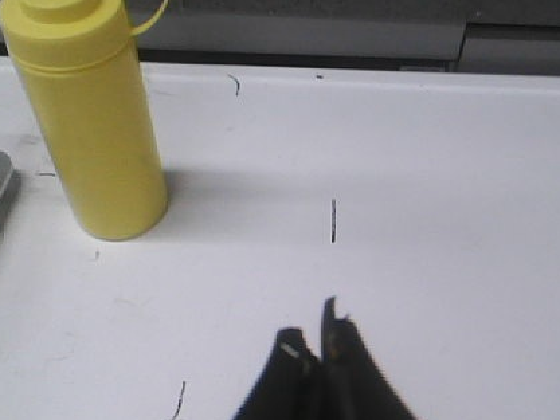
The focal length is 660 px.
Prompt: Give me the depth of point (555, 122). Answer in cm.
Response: 51.3 cm.

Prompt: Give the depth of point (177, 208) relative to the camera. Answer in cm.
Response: 45.9 cm.

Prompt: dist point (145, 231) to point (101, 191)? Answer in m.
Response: 0.053 m.

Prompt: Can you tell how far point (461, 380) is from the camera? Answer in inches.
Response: 14.8 in.

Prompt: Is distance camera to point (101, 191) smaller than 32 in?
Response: Yes.

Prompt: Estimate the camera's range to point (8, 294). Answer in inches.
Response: 16.3 in.

